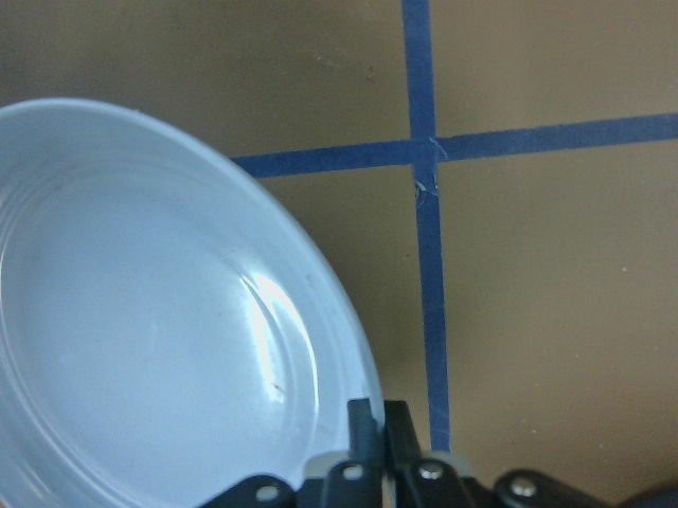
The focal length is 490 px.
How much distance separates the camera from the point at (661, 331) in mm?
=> 215
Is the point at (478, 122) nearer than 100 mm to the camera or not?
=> No
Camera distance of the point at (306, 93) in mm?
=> 199
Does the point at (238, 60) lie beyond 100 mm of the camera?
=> Yes
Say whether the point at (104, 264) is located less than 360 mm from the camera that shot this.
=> Yes
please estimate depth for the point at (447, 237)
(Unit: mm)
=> 212
